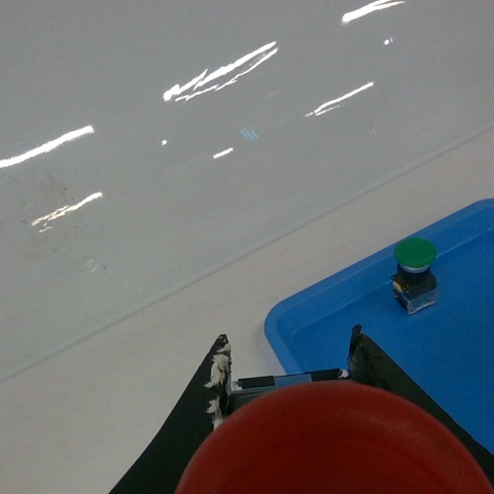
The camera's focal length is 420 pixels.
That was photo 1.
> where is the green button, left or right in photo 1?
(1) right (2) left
1
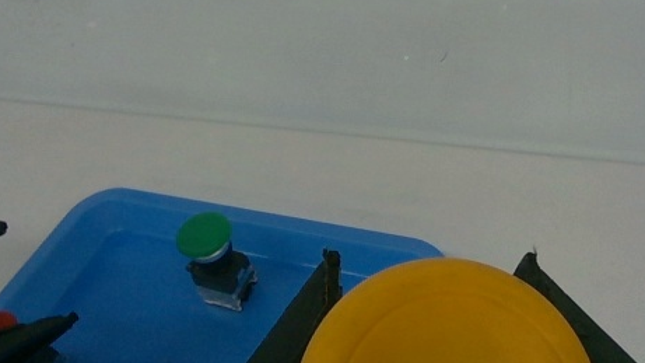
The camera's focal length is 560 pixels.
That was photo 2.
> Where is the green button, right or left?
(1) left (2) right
1
